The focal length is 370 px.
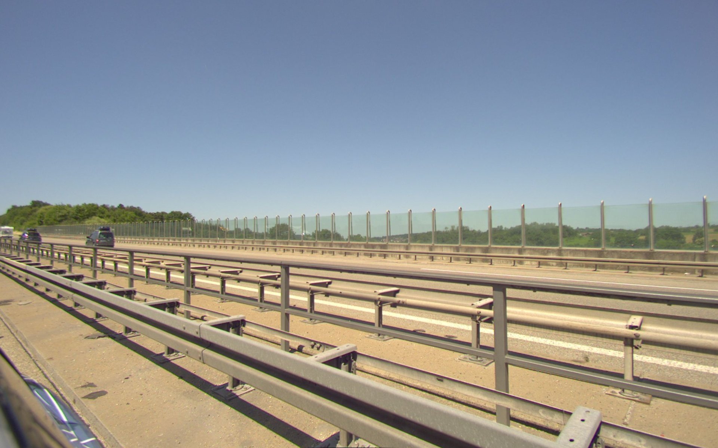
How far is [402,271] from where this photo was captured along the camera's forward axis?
17712 mm

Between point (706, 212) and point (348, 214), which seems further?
point (348, 214)

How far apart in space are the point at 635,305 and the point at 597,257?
1243 cm

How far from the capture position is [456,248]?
24.7 meters

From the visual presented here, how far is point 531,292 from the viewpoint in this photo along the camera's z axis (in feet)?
34.8

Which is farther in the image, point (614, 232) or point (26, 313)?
point (614, 232)

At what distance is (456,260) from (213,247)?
3234 cm

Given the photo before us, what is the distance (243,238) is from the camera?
137 feet

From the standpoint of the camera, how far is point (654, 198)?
18.1m

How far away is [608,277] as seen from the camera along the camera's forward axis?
1669 centimetres

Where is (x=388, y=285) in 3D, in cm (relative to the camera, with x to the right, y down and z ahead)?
(112, 194, 1189)

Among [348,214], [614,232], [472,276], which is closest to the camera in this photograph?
[472,276]

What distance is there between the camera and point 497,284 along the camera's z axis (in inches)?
502

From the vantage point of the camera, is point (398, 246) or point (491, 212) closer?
point (491, 212)

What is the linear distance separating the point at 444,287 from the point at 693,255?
45.5 ft

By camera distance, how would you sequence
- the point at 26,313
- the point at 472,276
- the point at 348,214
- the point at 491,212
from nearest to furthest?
the point at 26,313, the point at 472,276, the point at 491,212, the point at 348,214

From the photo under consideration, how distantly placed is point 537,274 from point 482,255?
4.47m

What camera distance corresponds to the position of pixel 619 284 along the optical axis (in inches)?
540

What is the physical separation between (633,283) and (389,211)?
1722 cm

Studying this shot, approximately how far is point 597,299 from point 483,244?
1446 cm

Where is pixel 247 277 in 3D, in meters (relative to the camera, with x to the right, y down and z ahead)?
(-2.11, 1.06, 7.41)

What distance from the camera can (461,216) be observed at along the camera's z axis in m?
24.8

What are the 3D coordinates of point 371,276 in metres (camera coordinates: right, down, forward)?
(0.74, 2.08, 14.78)
